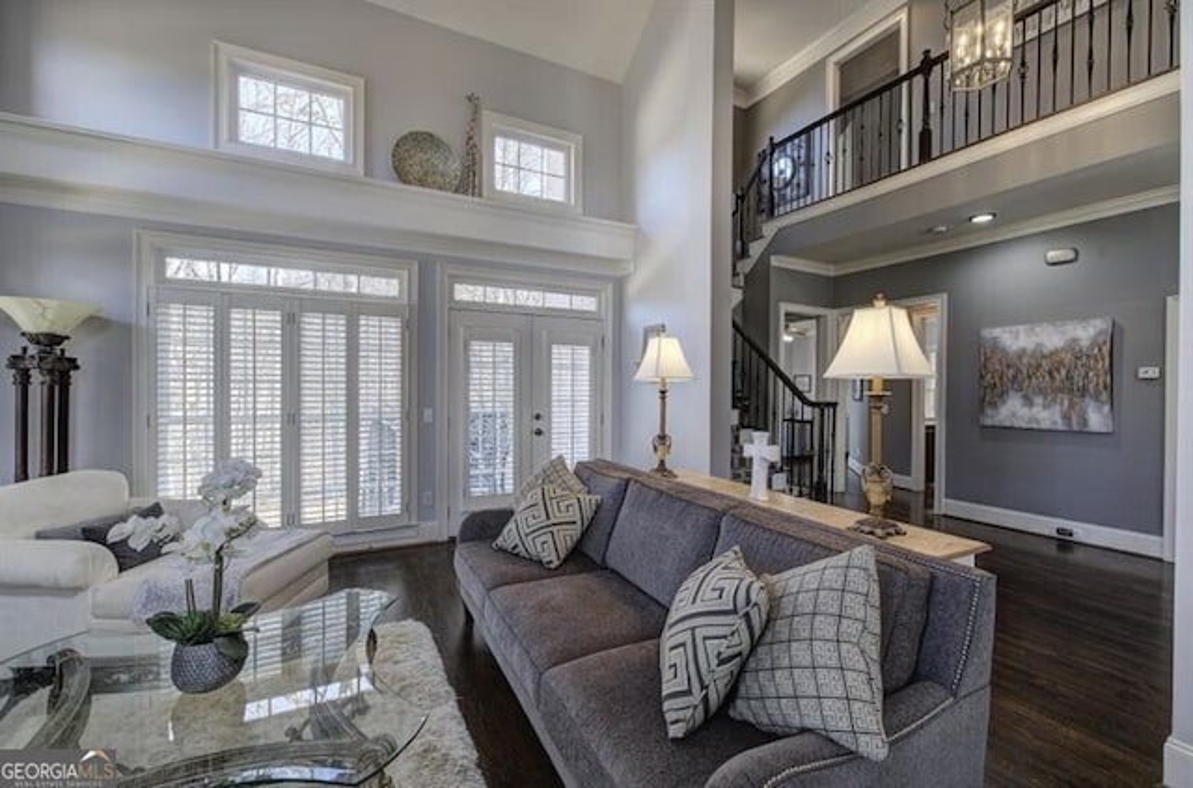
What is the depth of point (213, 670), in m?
1.531
